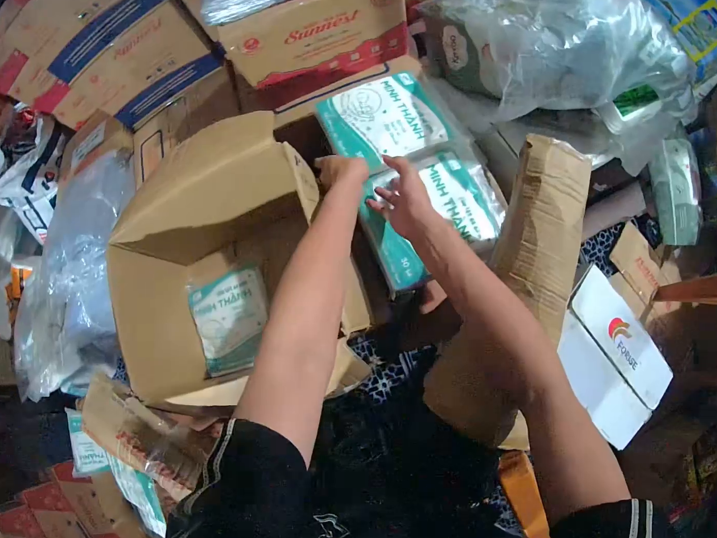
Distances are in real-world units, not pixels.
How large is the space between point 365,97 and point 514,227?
1.249ft

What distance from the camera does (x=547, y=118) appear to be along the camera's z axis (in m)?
0.579

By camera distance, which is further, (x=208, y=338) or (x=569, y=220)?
(x=208, y=338)

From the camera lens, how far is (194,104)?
27.84 inches

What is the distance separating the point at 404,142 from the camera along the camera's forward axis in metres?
0.528

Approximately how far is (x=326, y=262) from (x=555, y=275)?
0.891ft

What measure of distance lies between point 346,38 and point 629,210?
0.958 meters

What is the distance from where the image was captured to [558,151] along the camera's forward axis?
13.45 inches

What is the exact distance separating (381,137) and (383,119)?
0.134ft

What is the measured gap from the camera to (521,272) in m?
0.344

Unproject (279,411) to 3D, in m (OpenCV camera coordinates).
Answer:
(-0.057, 0.103, 0.208)

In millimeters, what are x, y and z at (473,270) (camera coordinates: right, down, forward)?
(132, 1, 347)

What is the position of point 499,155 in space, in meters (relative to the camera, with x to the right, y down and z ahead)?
(0.297, -0.240, 0.594)

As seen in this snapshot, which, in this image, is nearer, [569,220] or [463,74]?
[569,220]

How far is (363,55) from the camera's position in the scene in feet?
1.805

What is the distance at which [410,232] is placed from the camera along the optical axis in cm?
40.3

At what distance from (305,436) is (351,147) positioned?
0.473 metres

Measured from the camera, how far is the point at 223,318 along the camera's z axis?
653 millimetres

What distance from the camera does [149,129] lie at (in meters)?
0.717

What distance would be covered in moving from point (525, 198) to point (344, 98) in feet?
1.299
